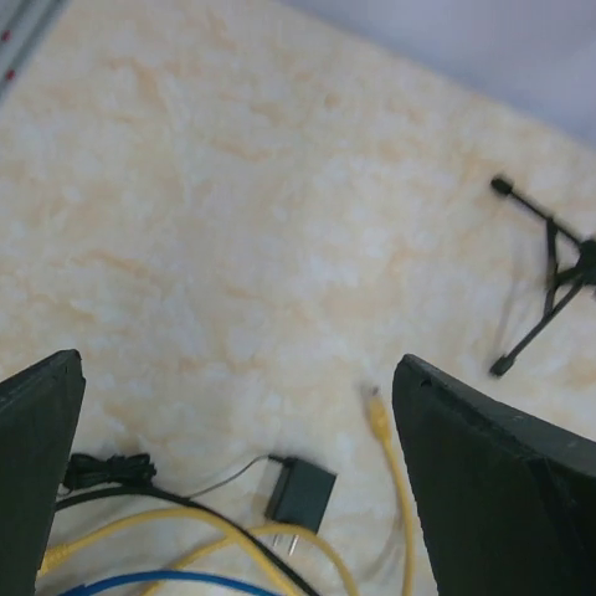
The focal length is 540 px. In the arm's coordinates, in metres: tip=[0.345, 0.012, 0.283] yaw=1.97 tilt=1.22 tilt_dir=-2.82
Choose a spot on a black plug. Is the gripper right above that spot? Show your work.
Black plug: at (298, 502)
Going straight down, the gripper lands at: (159, 444)
Gap right in the picture ≈ 0.097 m
Gap up in the picture ≈ -0.040 m
Picture right, in the arm's axes = (cos(yaw), sin(yaw)) = (cos(1.97), sin(1.97)) = (-0.389, 0.921)
Picture up, in the arm's axes = (-sin(yaw), cos(yaw)) = (-0.921, -0.389)
Move = gap right · picture right + gap up · picture up = 0.097 · (-0.389, 0.921) + (-0.040) · (-0.921, -0.389) = (-0.001, 0.105) m
New position = tip + move = (0.345, 0.012) + (-0.001, 0.105) = (0.344, 0.117) m
Distance to move = √((-0.001)² + 0.105²) = 0.105 m
Lined up (within 0.02 m)? 0.105 ≥ 0.02, so no
